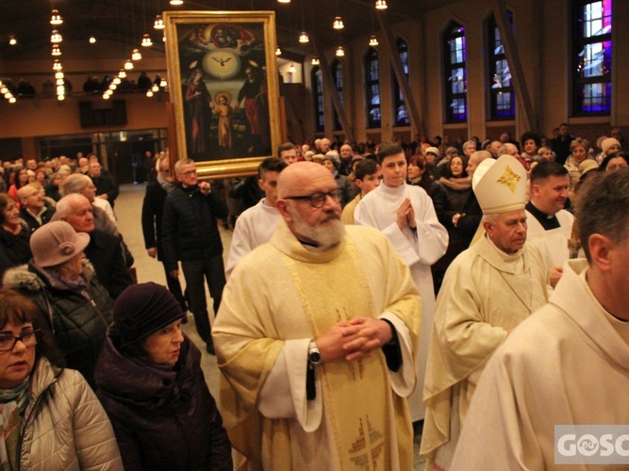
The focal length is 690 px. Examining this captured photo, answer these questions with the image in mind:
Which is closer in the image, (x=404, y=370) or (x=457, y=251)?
(x=404, y=370)

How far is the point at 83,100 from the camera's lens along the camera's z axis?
33.1 metres

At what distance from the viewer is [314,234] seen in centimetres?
296

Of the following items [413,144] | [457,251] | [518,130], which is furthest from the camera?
[518,130]

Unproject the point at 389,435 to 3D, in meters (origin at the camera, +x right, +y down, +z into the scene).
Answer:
(0.33, 0.88, 3.03)

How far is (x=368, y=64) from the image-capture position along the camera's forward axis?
2639cm

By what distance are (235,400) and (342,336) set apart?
1.94 feet

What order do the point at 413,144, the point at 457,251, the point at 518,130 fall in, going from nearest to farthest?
the point at 457,251 → the point at 413,144 → the point at 518,130

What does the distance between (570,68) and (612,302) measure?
16601mm

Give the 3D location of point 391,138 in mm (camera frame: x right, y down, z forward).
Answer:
(2747, -3432, 24453)

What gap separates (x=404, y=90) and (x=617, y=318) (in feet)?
69.1

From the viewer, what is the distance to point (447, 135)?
2169 centimetres

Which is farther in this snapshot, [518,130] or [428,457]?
[518,130]

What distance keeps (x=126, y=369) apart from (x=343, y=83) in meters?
26.3

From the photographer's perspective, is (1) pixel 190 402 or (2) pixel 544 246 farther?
(2) pixel 544 246

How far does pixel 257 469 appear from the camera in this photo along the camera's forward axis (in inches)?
123

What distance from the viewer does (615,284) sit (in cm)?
172

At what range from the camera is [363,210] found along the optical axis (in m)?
5.16

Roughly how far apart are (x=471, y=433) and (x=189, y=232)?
15.9 feet

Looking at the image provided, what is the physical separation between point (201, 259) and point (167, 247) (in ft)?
1.08

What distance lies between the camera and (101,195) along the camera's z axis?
10.1 metres

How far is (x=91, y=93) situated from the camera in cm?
3053

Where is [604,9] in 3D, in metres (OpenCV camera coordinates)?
(6.65, -5.19, 15.73)
